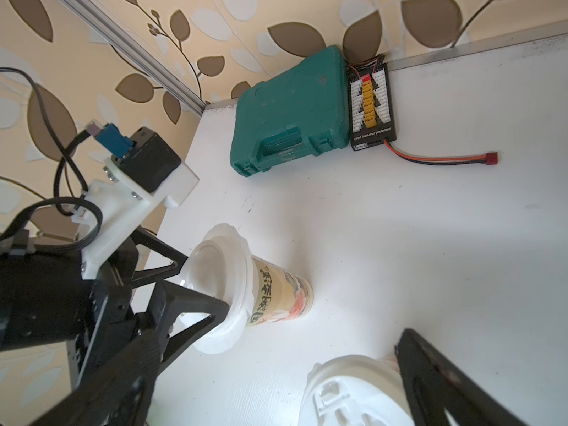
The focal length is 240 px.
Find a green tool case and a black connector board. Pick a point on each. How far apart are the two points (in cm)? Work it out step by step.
Green tool case: at (293, 111), depth ≈ 44.4 cm
Black connector board: at (366, 136), depth ≈ 38.8 cm
Difference across the image ≈ 12.9 cm
Depth difference = 44.4 − 38.8 = 5.6 cm
Total distance = √(difference across the image² + depth difference²) = √(12.9² + 5.6²) = 14.1 cm
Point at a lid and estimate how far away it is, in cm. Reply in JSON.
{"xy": [355, 388], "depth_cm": 14.7}
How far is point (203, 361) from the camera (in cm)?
44.1
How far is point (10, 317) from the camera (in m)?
0.134
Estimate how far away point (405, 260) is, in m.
0.315
